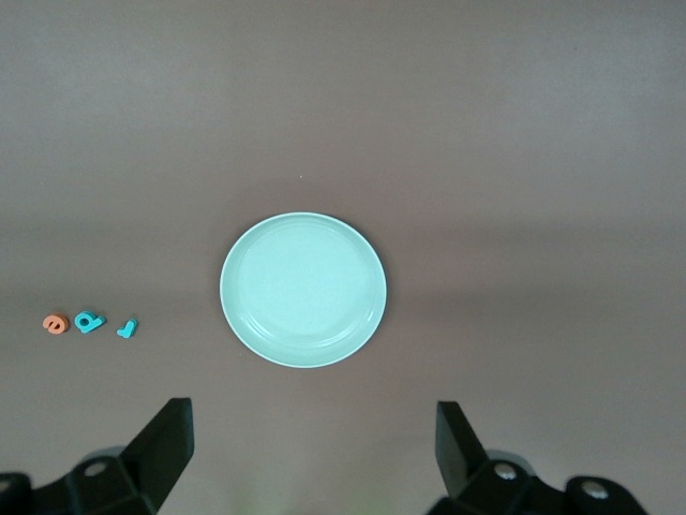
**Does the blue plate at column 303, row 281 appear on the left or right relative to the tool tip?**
Left, no doubt.

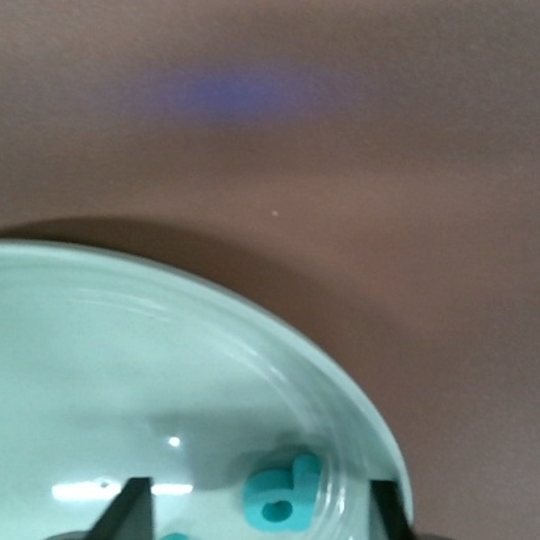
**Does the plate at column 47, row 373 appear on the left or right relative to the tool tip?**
Left, no doubt.

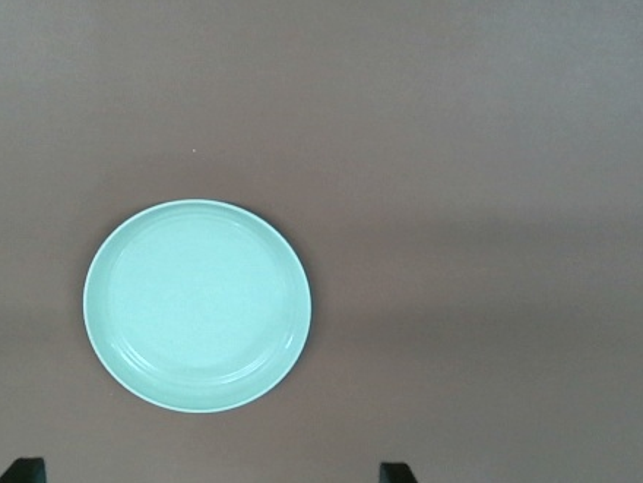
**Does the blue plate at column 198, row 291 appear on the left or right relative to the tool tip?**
Left, no doubt.

